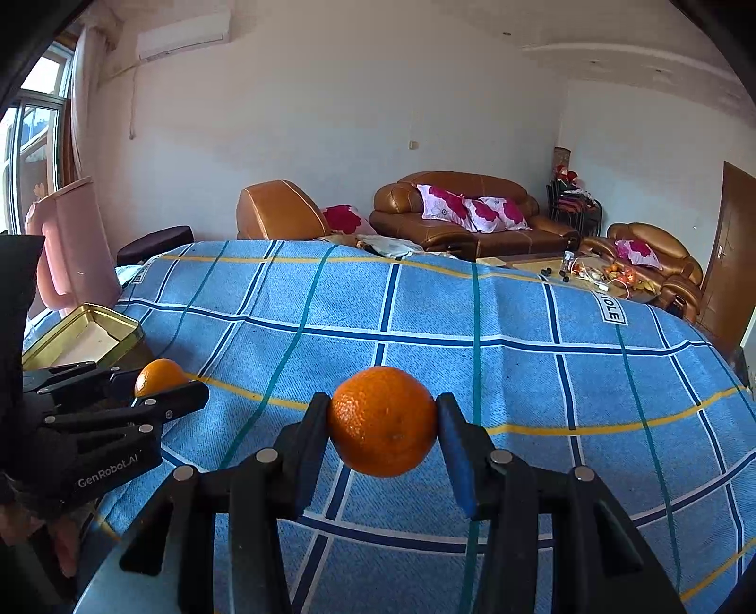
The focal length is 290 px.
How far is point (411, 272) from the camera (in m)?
0.271
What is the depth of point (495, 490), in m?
0.062
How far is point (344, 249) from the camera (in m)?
0.304
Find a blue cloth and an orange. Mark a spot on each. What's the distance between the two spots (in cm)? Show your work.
Blue cloth: at (271, 322), depth ≈ 27.0 cm
Orange: at (382, 412), depth ≈ 10.1 cm
Difference in the image plane ≈ 11.2 cm
Depth difference = 27.0 - 10.1 = 16.9 cm
Total distance = √(difference in the image plane² + depth difference²) = √(11.2² + 16.9²) = 20.3 cm
